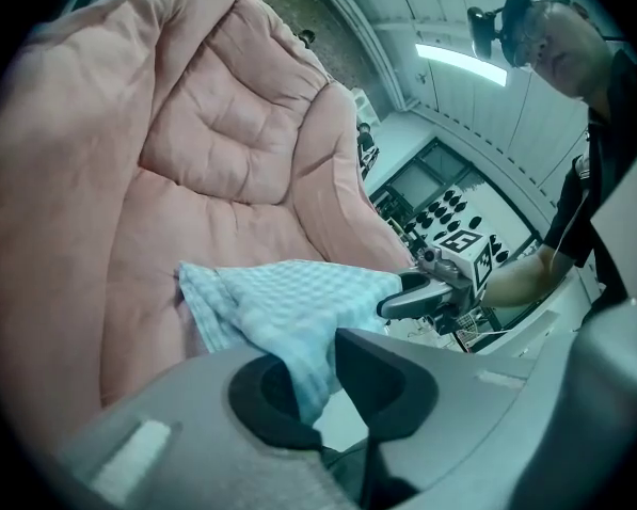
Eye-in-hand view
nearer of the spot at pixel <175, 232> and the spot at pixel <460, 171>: the spot at pixel <175, 232>
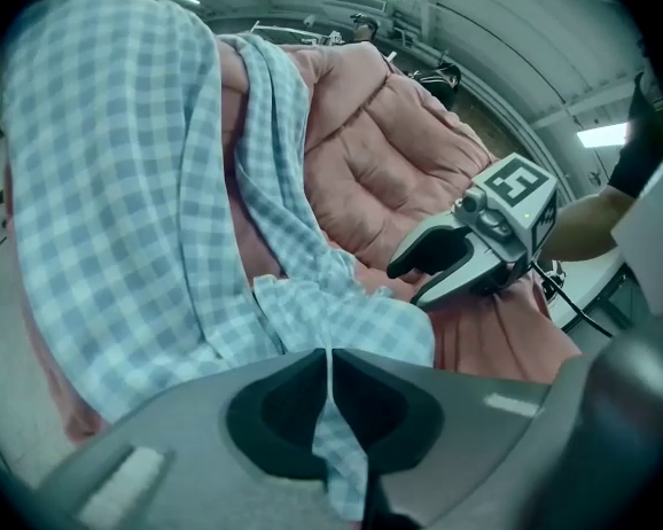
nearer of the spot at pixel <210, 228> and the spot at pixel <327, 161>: the spot at pixel <210, 228>
